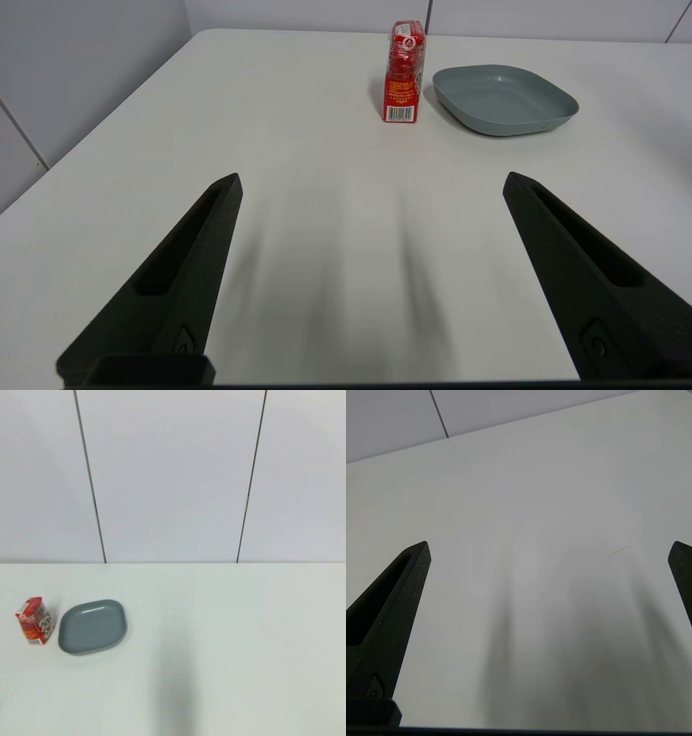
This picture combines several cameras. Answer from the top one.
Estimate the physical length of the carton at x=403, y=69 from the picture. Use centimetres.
9.4 cm, roughly.
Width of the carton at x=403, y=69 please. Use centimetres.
Close to 3.4 cm.
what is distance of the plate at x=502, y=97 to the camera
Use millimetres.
406 mm or so.
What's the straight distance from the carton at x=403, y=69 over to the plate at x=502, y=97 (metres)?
Around 0.154 m, point to point.
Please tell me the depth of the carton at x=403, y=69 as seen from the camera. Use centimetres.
It's roughly 32.0 cm from the lens.
